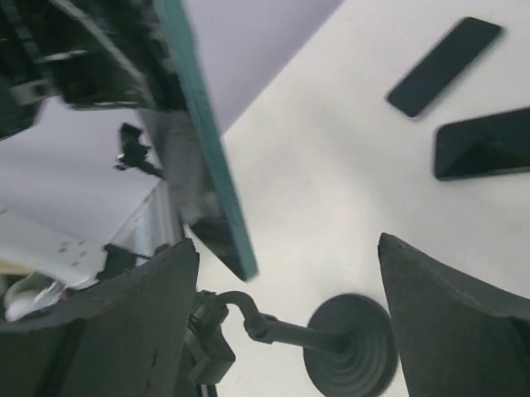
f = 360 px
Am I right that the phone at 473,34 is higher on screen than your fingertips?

yes

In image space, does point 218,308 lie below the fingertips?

yes

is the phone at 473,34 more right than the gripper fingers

yes

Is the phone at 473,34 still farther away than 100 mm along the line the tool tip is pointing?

yes

